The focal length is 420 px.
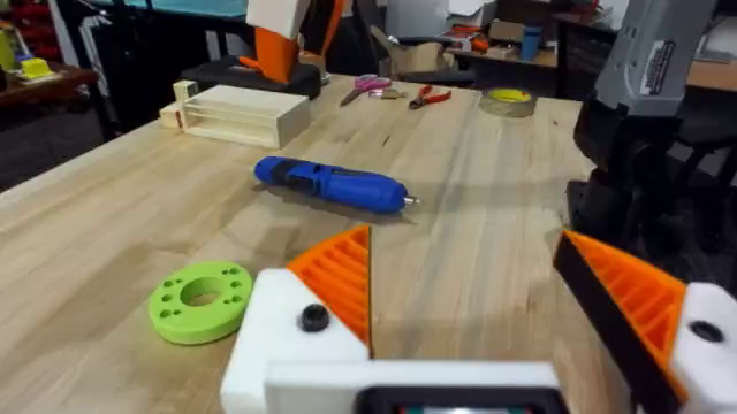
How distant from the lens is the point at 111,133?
6.735 feet

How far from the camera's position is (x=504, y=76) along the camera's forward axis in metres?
2.007

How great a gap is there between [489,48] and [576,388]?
1.870 metres

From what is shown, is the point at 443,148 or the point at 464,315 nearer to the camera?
the point at 464,315

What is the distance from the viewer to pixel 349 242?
0.175 m

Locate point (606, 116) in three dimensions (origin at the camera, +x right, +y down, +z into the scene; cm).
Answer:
(22.8, -9.0, 39.6)

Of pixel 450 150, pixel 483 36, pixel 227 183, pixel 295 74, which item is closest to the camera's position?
pixel 227 183

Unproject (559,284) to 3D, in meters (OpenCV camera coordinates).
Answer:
(0.190, 0.072, 0.411)

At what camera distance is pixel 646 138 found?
38.6 centimetres

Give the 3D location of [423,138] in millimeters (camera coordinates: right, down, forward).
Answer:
(98, -123, 708)

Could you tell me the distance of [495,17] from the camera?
2.118m

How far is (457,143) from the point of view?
691 millimetres

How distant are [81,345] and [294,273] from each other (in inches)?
11.41

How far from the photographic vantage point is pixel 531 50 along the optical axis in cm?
189.3

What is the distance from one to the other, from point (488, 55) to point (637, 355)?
6.354 feet

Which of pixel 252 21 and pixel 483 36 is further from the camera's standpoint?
pixel 483 36

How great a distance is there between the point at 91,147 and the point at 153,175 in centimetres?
239.8

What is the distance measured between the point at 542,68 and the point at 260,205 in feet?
6.058

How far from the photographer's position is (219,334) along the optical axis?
0.343 meters

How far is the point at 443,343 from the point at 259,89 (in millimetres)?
587

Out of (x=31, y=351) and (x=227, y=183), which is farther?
(x=227, y=183)

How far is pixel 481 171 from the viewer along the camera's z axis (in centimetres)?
60.6

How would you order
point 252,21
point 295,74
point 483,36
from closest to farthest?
point 252,21
point 295,74
point 483,36
